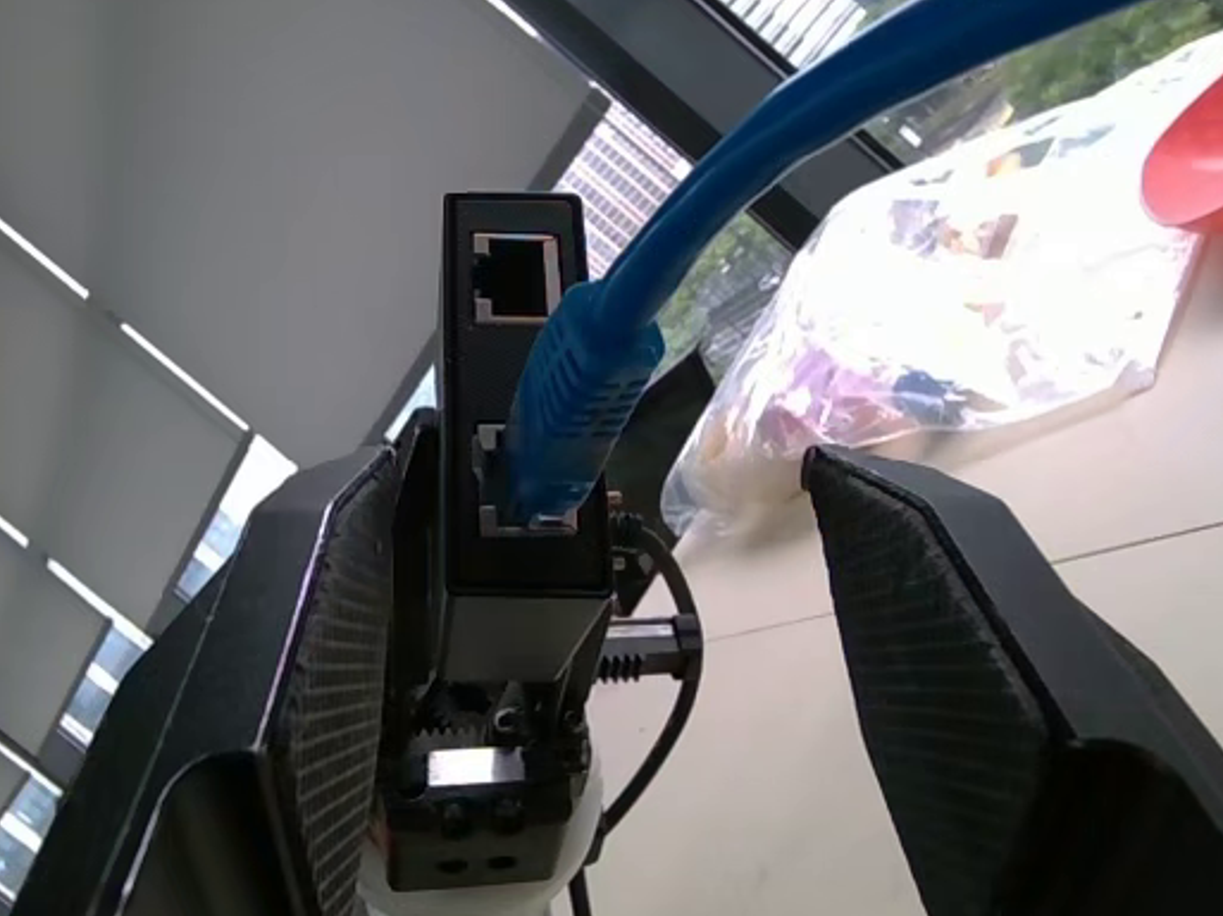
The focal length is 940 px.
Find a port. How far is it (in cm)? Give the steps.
Position in the image: (513, 277)
Opposite edges: (517, 234), (517, 323)
Span in the image = 323 - 234 = 89 px
Actual span ≈ 1.2 cm
Distance = focal length × actual span / span in the image = 940 × 1.2 / 89 = 12.7 cm
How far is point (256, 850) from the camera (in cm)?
6.0
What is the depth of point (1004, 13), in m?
0.06
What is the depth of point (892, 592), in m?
0.08
